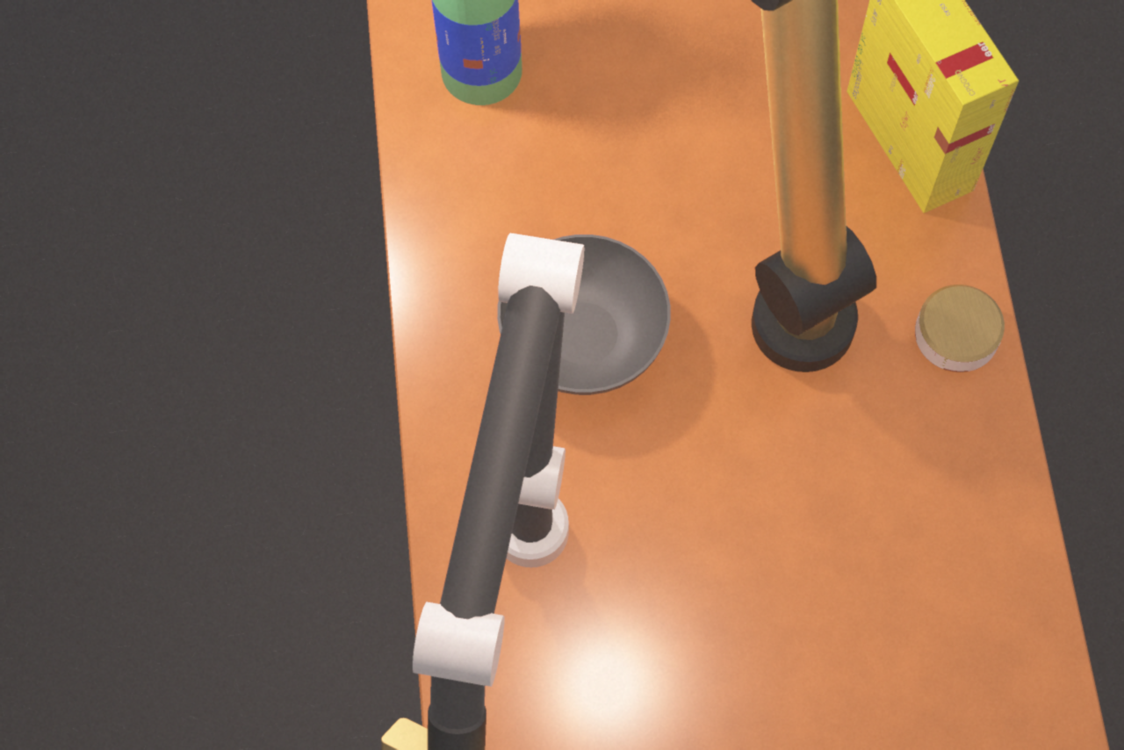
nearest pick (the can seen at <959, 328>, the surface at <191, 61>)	The can seen at <959, 328>
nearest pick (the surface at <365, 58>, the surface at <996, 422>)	The surface at <996, 422>
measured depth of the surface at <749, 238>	1.94 m
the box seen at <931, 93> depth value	1.80 m
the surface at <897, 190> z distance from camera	1.96 m
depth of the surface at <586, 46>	2.03 m
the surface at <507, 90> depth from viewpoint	1.99 m
